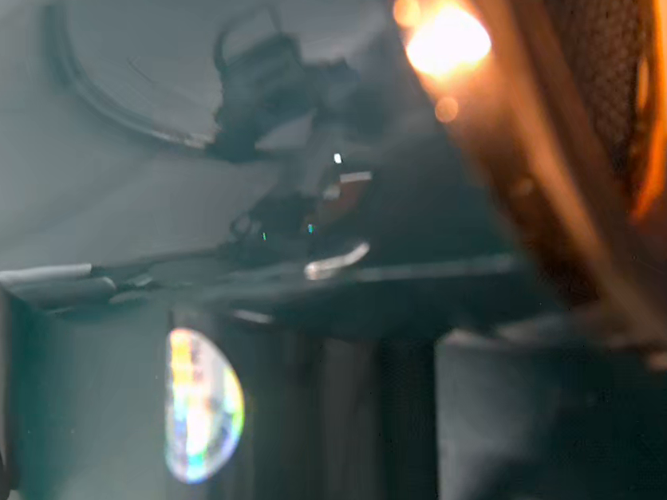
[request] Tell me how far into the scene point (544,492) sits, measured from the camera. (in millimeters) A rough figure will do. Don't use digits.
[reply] One hundred six millimetres
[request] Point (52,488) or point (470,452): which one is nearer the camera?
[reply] Point (470,452)
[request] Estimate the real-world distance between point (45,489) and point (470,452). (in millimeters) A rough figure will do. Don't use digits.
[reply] Two hundred sixteen millimetres
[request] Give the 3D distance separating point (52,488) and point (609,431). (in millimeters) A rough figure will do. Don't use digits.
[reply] Two hundred thirty-four millimetres
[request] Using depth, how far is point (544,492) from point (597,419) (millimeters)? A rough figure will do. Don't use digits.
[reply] Eighteen millimetres
